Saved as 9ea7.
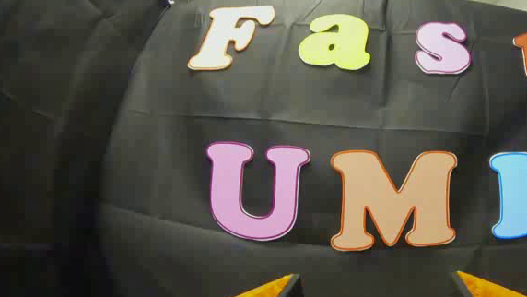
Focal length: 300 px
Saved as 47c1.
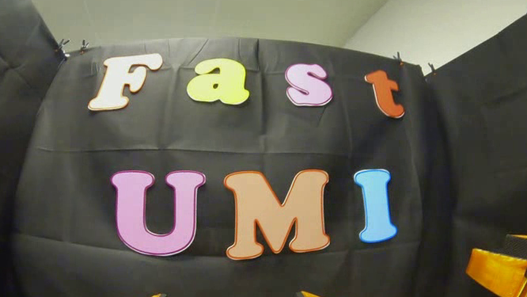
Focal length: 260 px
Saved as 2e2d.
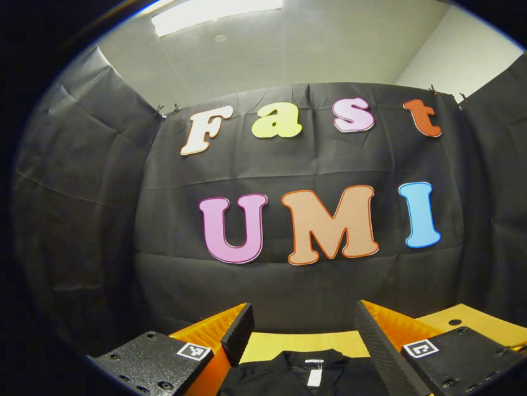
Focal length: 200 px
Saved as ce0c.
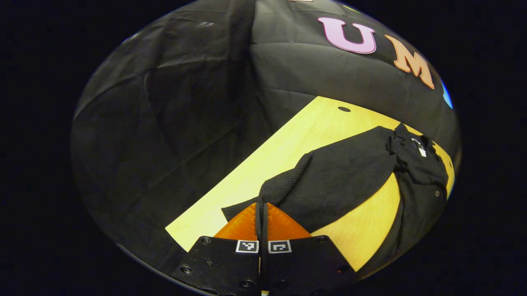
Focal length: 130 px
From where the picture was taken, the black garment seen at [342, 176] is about 166 millimeters away.
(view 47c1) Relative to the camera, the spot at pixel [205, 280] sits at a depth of 592 millimeters.
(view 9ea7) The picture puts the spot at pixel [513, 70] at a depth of 621 millimeters.
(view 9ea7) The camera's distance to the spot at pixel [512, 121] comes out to 587 millimeters.
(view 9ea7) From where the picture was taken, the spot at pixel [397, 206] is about 638 millimeters away.
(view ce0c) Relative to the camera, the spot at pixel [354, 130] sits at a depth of 282 millimeters.
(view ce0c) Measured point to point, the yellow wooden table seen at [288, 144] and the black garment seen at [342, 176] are 117 millimeters apart.
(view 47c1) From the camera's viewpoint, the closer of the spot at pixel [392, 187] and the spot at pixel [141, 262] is the spot at pixel [141, 262].
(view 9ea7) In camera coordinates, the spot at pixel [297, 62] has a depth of 851 millimeters.
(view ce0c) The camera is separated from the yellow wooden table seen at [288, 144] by 238 millimeters.
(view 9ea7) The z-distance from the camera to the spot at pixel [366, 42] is 813 millimeters.
